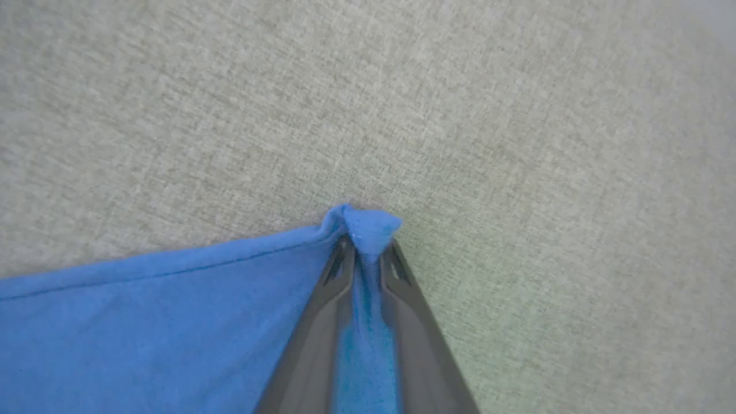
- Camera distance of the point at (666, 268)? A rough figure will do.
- 14 cm
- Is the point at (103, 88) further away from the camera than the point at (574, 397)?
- No
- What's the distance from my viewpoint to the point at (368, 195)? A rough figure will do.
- 10 cm
